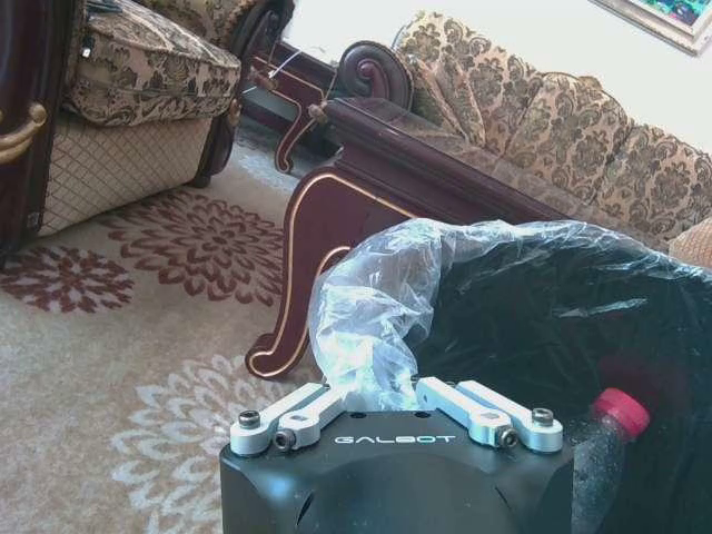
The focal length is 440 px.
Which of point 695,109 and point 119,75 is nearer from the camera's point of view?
point 119,75

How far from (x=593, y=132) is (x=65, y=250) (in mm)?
2331

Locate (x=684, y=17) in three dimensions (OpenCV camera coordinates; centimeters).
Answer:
(166.8, -131.0, 222.3)

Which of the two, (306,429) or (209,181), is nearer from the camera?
(306,429)

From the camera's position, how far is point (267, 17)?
4.090 feet

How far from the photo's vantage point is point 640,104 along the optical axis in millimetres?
2392

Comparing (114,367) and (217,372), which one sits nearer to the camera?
(114,367)

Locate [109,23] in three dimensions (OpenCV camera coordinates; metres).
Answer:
(-0.409, -0.412, 0.714)

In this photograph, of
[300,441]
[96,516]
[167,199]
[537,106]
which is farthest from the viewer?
[537,106]

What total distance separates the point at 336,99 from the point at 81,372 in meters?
0.55

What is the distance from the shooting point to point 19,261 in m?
0.80

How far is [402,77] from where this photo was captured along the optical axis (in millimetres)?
1700

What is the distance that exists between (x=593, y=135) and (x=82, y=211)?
228.0cm

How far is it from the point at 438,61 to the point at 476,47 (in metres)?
0.50

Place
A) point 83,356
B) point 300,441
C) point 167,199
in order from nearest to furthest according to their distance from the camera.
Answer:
point 300,441 → point 83,356 → point 167,199

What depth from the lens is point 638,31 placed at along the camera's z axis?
228.1 cm

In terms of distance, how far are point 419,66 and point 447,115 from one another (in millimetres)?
225

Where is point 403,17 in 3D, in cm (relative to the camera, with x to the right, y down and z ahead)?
(25.0, -141.2, 239.3)

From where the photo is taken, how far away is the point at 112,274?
2.898 ft

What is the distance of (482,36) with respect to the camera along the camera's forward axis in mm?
2169

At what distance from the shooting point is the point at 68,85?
0.68 metres

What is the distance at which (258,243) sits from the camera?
1290 millimetres

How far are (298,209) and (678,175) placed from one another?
2.32 metres
